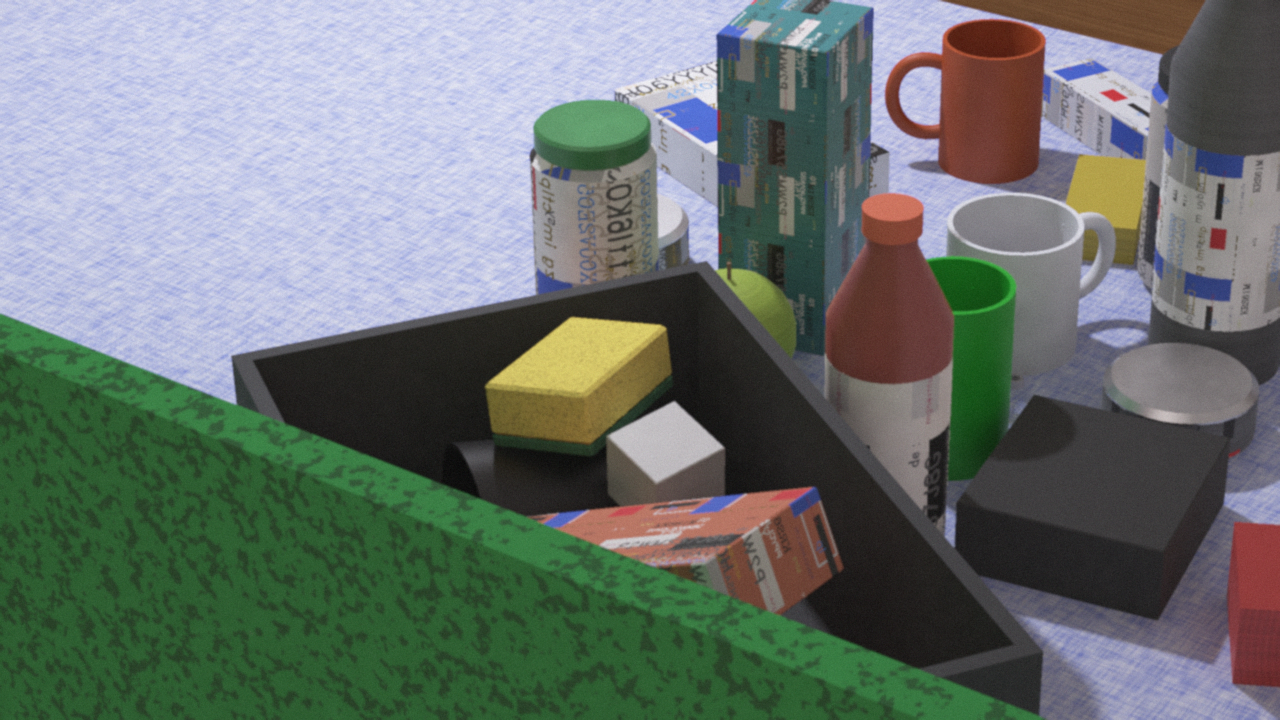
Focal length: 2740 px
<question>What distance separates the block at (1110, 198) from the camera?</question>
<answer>approx. 1.73 meters</answer>
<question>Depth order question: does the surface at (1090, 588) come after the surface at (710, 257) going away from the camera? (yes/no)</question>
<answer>no</answer>
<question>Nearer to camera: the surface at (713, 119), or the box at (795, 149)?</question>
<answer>the box at (795, 149)</answer>
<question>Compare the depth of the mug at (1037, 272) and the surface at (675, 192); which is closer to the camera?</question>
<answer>the mug at (1037, 272)</answer>
